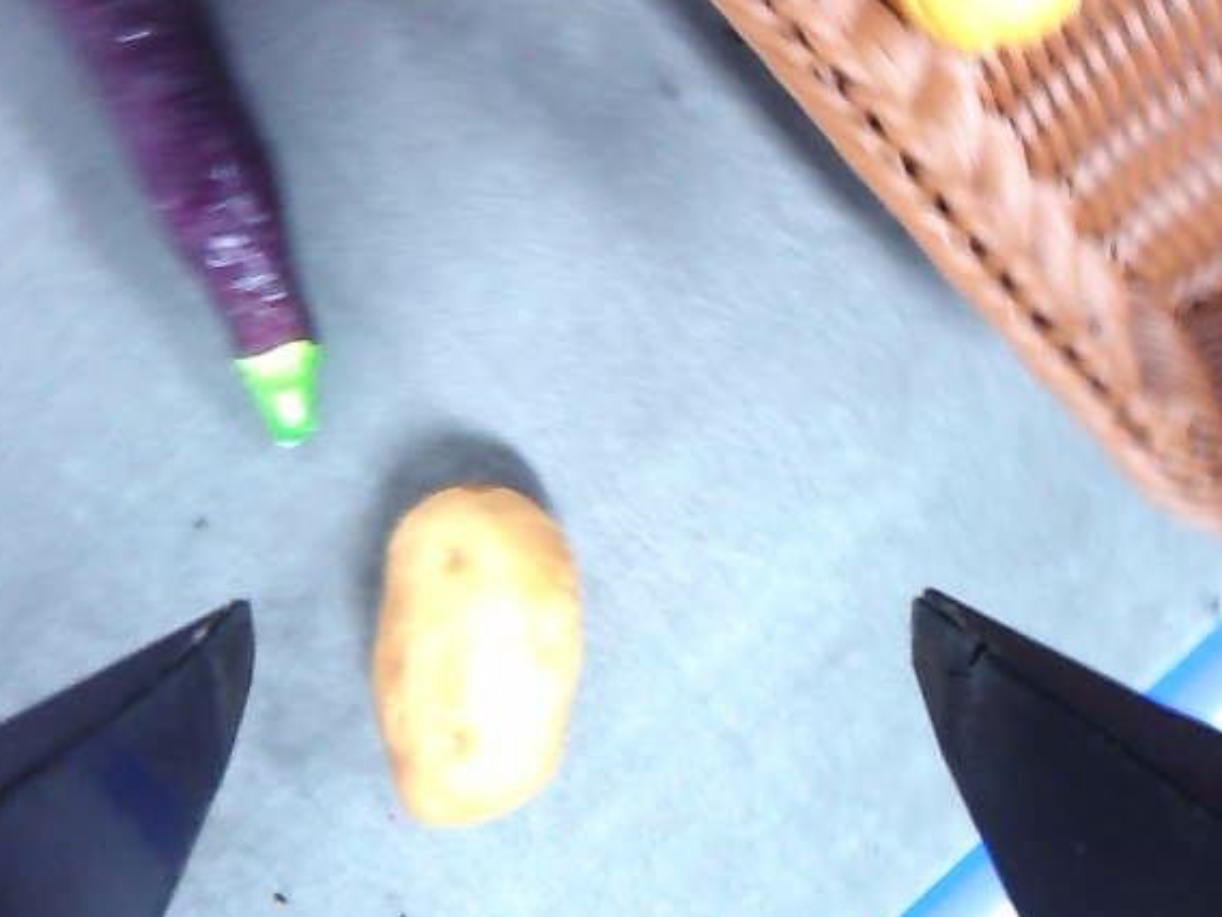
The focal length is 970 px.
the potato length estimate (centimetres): 9.4
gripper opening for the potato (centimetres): 5.9
